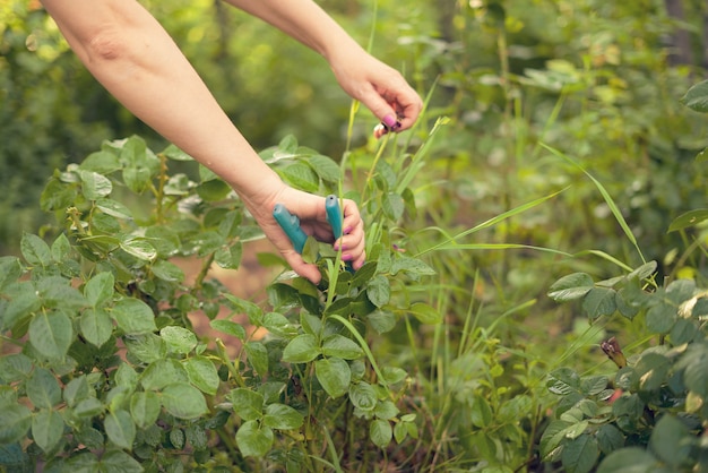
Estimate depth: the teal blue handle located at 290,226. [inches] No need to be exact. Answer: 47 inches.
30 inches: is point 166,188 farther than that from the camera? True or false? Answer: True.
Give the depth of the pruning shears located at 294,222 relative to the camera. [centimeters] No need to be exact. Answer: 120 centimeters.
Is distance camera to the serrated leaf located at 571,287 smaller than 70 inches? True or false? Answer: True.
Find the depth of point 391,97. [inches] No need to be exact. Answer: 54 inches.
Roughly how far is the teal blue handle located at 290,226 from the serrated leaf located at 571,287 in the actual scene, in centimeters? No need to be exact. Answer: 30 centimeters.
